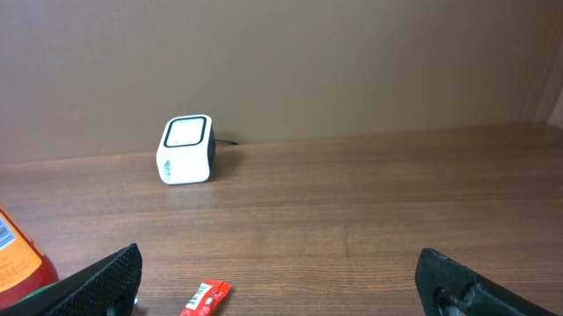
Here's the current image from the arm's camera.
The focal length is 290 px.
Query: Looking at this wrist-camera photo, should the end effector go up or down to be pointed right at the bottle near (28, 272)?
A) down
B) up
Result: A
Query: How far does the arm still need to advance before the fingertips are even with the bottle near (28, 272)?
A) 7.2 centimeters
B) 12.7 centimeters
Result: B
